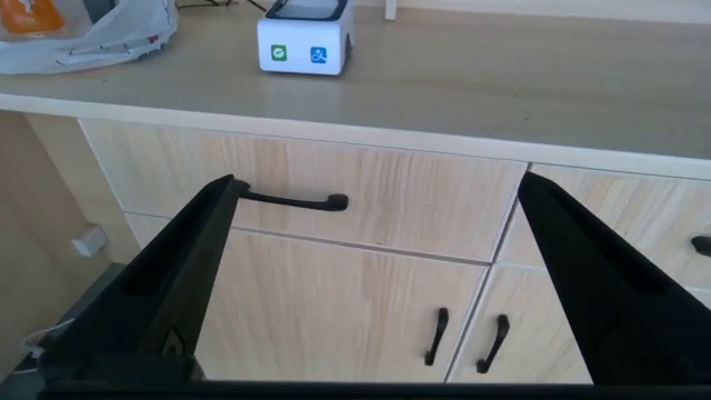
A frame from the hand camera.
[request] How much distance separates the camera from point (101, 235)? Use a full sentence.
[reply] The camera sees point (101, 235) at a depth of 1.200 metres.
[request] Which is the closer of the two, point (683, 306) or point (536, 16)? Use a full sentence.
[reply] When point (683, 306) and point (536, 16) are compared by distance to the camera, the closer is point (683, 306).
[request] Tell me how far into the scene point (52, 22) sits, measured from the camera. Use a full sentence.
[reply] Looking through the camera, point (52, 22) is about 0.453 metres away.
